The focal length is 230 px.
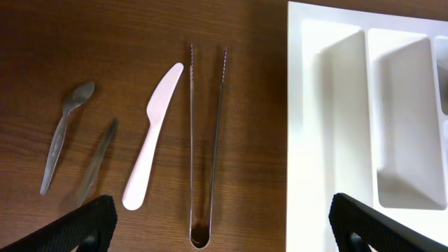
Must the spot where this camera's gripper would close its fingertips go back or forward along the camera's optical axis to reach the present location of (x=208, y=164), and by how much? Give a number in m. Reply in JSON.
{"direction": "forward", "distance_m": 0.163}

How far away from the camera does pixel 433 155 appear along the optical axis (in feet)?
0.813

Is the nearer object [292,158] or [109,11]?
[292,158]

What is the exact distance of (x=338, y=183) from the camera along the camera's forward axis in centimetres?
26.6

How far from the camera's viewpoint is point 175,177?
0.252 m

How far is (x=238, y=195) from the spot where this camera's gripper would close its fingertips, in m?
0.168

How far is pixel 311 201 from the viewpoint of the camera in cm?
26.5

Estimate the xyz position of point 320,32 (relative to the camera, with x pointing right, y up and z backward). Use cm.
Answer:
(11.2, 11.0, -26.5)

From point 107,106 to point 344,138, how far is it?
10.87 inches

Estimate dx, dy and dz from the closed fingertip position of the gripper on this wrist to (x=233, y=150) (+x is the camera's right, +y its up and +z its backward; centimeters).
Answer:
(1.1, 0.6, -16.9)

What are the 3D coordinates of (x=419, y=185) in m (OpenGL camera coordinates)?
(0.223, -0.068, -0.257)

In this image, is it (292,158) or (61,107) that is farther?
(61,107)

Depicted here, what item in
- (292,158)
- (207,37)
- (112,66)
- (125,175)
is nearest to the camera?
(292,158)

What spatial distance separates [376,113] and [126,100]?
1.021 feet

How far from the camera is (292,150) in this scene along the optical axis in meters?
0.220

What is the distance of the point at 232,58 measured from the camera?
0.935 ft

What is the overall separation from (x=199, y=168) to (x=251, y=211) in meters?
0.075

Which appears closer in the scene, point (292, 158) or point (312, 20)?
point (292, 158)

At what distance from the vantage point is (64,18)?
0.270 metres

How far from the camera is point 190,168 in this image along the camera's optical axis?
255 millimetres

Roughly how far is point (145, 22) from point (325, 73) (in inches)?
9.31

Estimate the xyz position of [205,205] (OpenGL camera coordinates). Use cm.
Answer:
(-2.1, -8.7, -25.0)

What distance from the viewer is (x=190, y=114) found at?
0.266 meters

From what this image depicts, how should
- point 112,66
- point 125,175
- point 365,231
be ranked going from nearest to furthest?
point 365,231 → point 125,175 → point 112,66

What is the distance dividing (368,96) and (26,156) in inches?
14.51

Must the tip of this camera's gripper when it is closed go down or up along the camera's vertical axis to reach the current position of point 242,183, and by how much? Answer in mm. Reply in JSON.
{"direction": "down", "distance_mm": 30}
